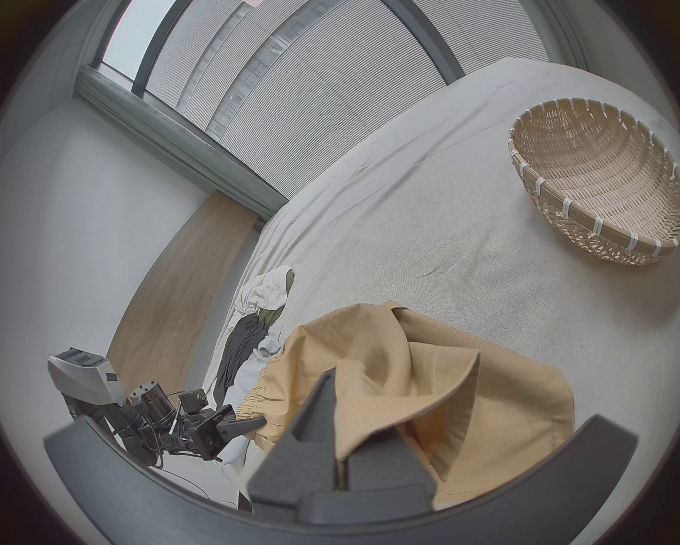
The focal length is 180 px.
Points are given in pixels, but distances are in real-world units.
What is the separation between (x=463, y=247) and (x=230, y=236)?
1.296 meters

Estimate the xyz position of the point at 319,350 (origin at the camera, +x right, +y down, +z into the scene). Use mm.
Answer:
(-29, 112, 255)

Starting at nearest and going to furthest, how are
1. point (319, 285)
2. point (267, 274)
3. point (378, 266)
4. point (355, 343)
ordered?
point (355, 343), point (378, 266), point (319, 285), point (267, 274)

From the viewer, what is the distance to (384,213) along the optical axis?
39.4cm

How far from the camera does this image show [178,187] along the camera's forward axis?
1.001 meters

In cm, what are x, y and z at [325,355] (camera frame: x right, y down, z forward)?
(-2.0, 11.6, 24.6)

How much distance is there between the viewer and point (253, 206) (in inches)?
49.92

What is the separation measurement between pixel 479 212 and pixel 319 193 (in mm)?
717

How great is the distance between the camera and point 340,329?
23.6 centimetres

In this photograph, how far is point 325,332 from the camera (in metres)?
0.256

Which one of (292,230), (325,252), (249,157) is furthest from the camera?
(249,157)

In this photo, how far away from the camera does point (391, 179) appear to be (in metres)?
0.446

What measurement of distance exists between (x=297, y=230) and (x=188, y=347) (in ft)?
2.558

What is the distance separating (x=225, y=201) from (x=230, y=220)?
7.08 inches

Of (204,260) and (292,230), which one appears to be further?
(204,260)

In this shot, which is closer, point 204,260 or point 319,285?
point 319,285

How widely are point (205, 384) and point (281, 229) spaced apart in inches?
32.81

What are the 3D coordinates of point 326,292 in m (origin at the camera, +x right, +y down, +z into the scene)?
(-0.028, 0.042, 0.397)

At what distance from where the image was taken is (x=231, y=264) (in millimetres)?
1073

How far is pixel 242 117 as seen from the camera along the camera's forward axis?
0.881 meters

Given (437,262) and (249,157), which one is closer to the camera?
(437,262)

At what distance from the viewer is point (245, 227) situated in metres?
1.235

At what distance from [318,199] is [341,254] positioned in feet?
1.515
